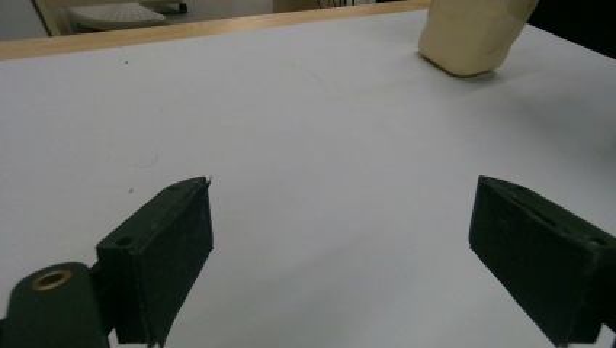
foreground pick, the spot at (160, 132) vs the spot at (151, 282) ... The spot at (151, 282).
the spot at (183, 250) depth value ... 0.079 m.
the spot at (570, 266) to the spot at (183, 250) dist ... 0.086 m.
